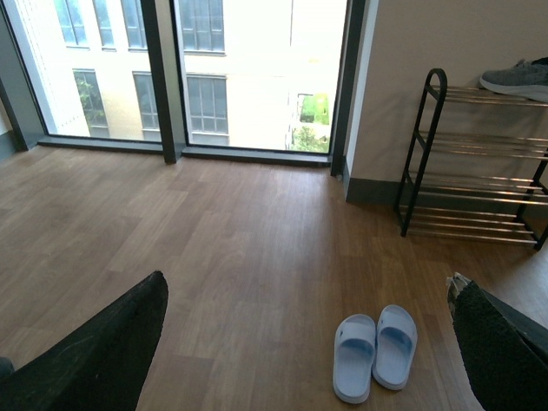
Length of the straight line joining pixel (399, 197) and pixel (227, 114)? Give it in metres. around 0.97m
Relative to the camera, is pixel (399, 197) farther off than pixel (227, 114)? no
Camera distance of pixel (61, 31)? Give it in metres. around 1.68m
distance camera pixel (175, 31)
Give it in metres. around 1.57m
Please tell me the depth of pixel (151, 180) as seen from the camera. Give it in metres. around 1.46m
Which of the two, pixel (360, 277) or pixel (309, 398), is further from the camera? pixel (360, 277)
